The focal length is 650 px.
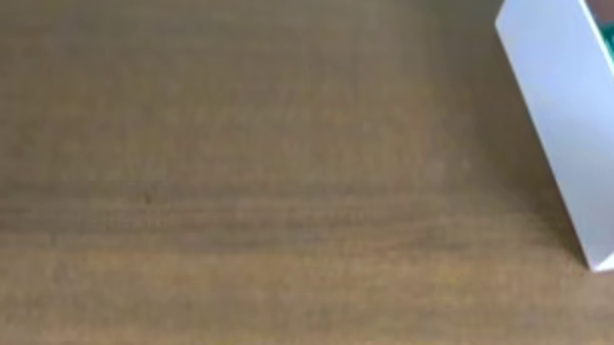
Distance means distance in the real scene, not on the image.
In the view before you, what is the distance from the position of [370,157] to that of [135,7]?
0.656 feet

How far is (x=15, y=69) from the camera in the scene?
43.1 centimetres

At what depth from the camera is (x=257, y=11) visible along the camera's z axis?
1.527ft

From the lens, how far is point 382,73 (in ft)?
1.454

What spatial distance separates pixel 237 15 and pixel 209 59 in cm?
4.3

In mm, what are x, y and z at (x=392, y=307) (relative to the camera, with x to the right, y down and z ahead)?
(47, 76, 363)

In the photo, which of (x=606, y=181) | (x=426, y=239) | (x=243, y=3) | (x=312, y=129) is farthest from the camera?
(x=243, y=3)

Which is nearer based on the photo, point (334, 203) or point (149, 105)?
point (334, 203)

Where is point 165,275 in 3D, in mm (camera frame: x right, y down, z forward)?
(-80, 59, 366)

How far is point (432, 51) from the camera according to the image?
17.88 inches

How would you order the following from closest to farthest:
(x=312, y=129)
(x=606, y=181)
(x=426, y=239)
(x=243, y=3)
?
(x=606, y=181) → (x=426, y=239) → (x=312, y=129) → (x=243, y=3)

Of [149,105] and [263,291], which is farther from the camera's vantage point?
[149,105]

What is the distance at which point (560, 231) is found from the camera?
0.392 m

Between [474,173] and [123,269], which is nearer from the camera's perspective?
[123,269]

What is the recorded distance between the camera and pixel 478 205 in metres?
0.397

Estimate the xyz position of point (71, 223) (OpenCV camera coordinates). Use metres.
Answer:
(-0.138, 0.030, 0.379)

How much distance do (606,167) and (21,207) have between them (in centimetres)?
33.2

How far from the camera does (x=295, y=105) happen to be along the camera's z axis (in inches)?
16.81

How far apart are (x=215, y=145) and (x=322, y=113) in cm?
7.2

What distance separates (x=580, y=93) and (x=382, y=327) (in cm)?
17.1

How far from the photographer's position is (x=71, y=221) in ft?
1.245

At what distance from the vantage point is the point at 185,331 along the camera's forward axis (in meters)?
0.351

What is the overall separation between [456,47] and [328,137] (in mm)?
119
